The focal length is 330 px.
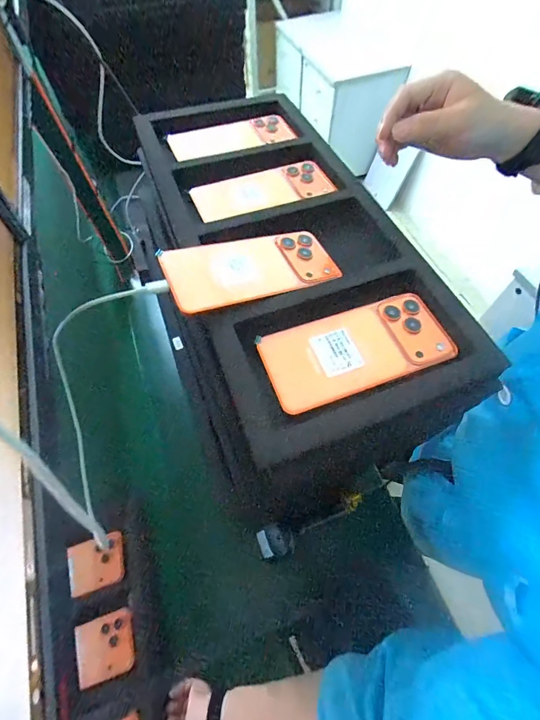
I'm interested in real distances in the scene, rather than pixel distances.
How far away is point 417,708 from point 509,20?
1.796 feet

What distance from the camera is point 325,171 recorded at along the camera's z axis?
16.14 inches

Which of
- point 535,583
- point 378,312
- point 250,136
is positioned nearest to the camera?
point 535,583

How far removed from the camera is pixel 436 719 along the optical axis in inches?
8.75

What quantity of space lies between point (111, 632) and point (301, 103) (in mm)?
2244

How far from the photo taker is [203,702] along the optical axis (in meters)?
0.402

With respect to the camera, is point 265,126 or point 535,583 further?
point 265,126

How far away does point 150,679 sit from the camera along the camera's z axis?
18.56 inches

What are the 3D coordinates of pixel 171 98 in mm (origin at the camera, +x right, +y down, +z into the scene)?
(-297, -790, 1012)

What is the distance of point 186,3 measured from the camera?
0.841 meters

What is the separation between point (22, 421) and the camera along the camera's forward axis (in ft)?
0.724

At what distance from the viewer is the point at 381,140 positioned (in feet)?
1.095

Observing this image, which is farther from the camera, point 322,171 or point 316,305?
point 322,171

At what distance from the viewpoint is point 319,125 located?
1.875 metres

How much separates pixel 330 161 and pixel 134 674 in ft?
2.415

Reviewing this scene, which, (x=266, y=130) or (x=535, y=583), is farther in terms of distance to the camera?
(x=266, y=130)

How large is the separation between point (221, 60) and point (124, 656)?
139.8 cm

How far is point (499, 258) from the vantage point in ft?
3.552

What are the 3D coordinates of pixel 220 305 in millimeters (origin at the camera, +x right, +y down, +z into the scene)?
(-42, -46, 286)

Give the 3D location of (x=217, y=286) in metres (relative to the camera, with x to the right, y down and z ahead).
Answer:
(-0.047, -0.065, 0.298)

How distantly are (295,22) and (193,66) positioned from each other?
4.836 ft

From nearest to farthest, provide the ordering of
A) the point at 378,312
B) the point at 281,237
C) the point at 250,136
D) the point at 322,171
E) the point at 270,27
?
the point at 378,312 → the point at 281,237 → the point at 322,171 → the point at 250,136 → the point at 270,27

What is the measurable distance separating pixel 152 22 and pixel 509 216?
104.2 cm
